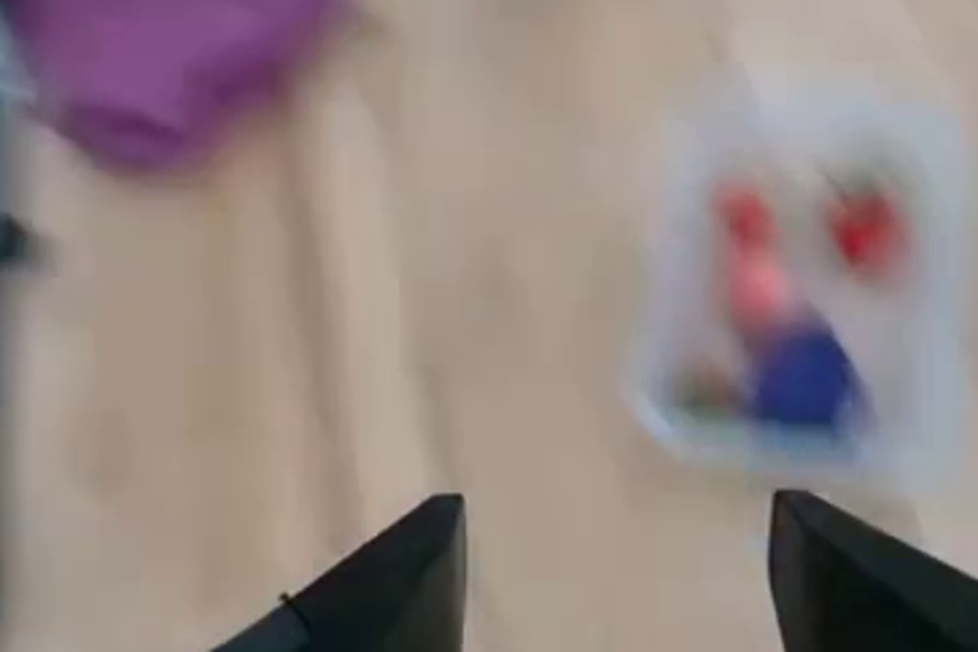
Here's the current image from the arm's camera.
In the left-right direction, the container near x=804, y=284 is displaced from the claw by 11.7 cm right.
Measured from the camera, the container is 41.0 cm away.
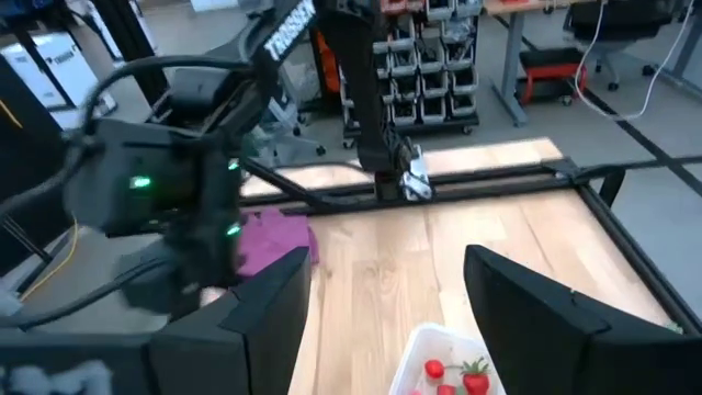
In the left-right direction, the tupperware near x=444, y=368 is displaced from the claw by 11.3 cm right.
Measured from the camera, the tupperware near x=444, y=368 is 47.6 cm away.
